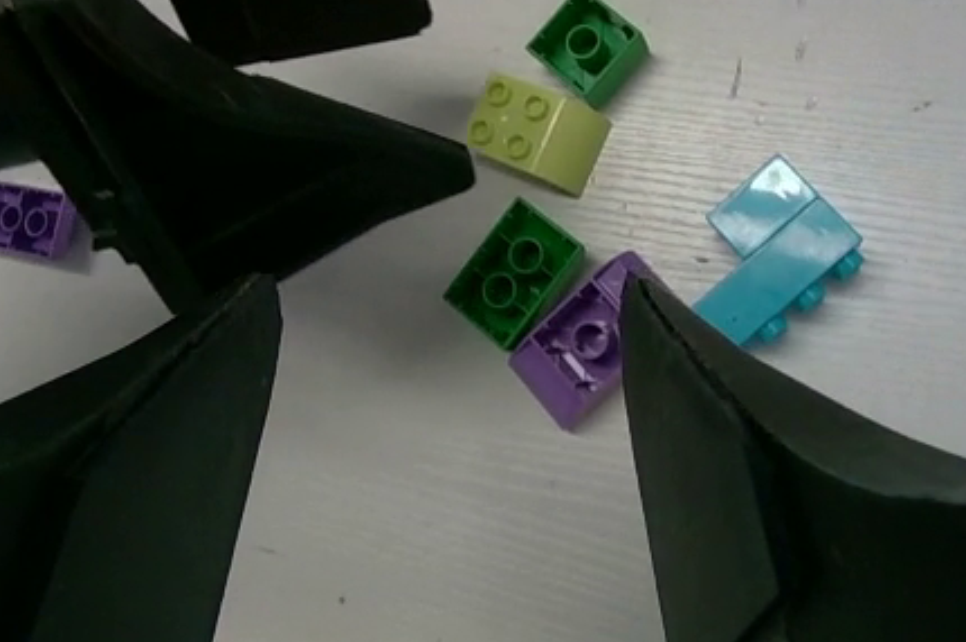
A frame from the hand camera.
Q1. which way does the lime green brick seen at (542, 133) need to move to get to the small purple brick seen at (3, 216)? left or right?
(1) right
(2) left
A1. (2)

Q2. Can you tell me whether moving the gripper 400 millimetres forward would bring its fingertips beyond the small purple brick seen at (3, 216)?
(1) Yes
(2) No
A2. (1)

